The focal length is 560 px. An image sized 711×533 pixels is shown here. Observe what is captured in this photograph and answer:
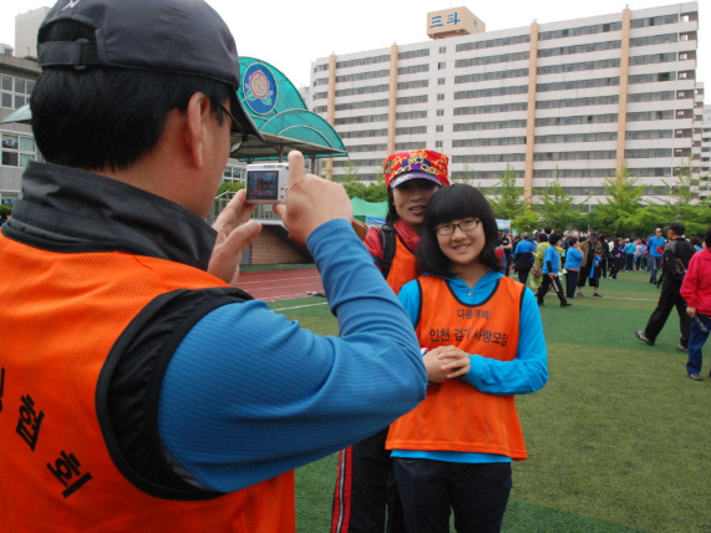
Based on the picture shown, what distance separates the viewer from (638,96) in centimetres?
6220

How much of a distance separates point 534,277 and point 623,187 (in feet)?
122

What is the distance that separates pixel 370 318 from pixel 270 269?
21.9 meters

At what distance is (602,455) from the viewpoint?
445cm

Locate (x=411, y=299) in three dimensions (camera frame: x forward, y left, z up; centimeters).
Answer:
(218, -22, -13)

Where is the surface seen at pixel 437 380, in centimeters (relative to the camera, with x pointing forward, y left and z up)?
(190, -28, -39)

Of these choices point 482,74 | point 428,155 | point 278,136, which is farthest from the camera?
point 482,74

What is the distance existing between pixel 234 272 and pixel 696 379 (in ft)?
23.4

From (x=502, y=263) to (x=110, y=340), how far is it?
5.95ft

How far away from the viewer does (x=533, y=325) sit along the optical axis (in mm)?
2135

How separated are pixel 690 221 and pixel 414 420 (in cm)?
4432

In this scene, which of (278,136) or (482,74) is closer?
(278,136)

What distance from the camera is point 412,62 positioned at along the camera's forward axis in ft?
248

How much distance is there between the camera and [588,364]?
7.55m

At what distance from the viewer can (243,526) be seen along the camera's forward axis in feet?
2.73

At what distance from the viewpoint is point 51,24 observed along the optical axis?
88 cm

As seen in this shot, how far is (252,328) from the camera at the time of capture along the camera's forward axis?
0.76 m

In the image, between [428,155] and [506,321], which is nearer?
[506,321]

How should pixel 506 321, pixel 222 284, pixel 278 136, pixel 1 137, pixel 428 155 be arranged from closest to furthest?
pixel 222 284, pixel 506 321, pixel 428 155, pixel 278 136, pixel 1 137

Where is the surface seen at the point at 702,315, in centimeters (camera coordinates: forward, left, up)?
(681, -428, -61)

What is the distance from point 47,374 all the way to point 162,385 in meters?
0.18

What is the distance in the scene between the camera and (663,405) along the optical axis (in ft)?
19.0
